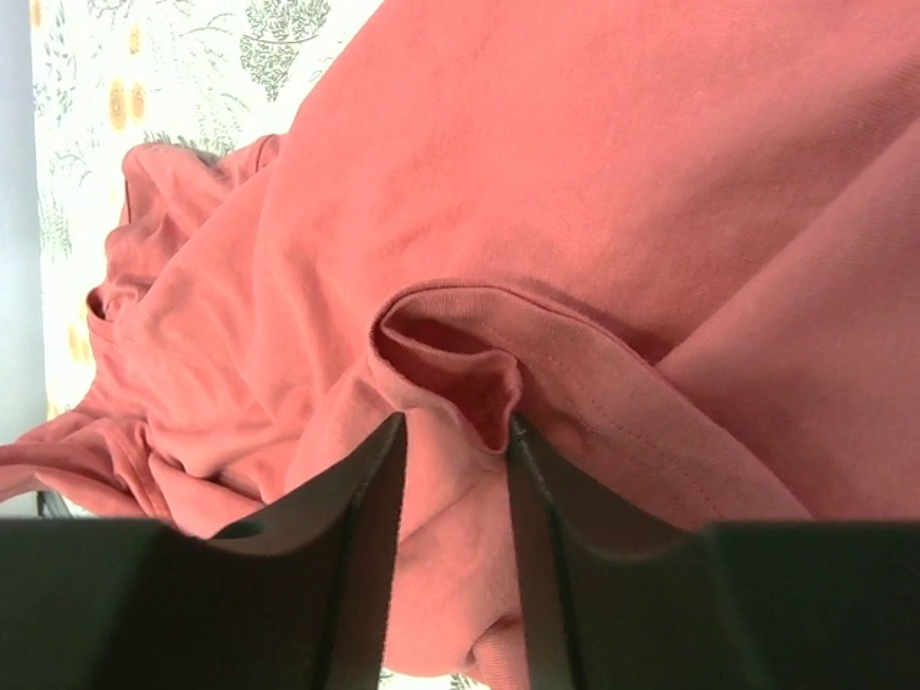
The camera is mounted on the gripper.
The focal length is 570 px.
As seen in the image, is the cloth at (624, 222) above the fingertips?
yes
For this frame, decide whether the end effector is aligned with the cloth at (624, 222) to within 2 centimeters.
no
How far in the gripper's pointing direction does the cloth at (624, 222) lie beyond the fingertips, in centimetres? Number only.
3.6
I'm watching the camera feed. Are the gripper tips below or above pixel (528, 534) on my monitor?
above
